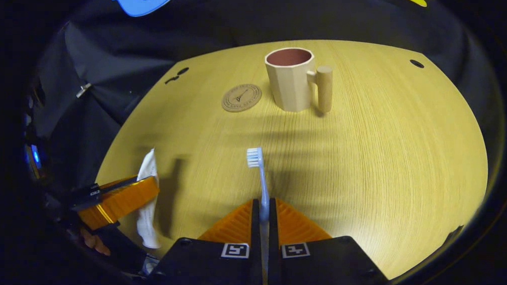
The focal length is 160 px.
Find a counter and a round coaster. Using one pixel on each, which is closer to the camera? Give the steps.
Counter: at (392, 158), depth ~ 16.5 cm
Round coaster: at (241, 97), depth ~ 31.3 cm
Depths: 16.5 < 31.3
Answer: counter
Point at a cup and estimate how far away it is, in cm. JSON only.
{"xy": [290, 79], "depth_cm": 20.4}
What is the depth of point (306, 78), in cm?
20.3
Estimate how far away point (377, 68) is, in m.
0.278
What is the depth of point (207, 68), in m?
0.451
